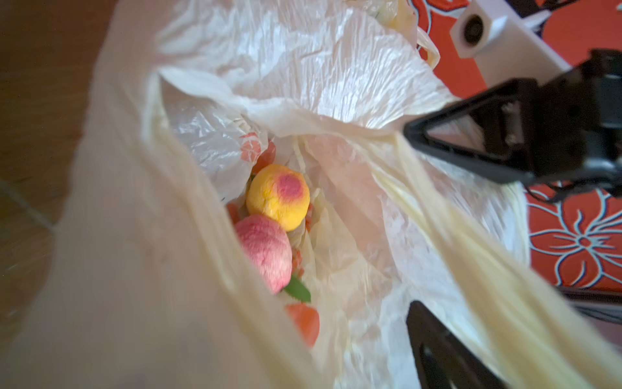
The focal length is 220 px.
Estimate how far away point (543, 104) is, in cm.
13.6
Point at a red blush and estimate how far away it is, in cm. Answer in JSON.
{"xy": [290, 186], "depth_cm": 21.8}
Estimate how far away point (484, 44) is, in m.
0.162
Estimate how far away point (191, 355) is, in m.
0.077
